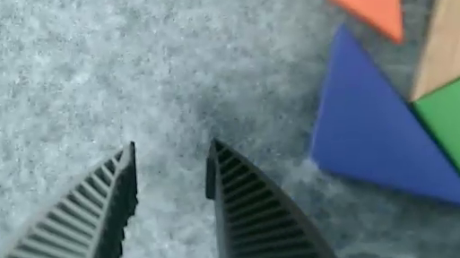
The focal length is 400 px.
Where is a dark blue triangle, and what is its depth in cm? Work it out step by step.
Pixel: (375, 129)
Opposite edges: (328, 171), (409, 107)
Apparent span = sqrt((409 - 328)^2 + (171 - 107)^2) = 103 px
True span ≈ 3.0 cm
Depth = focal length * true span / apparent span = 400 * 3.0 / 103 = 11.7 cm
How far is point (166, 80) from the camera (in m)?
0.155
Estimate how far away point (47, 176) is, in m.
0.170
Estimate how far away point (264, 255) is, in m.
0.088
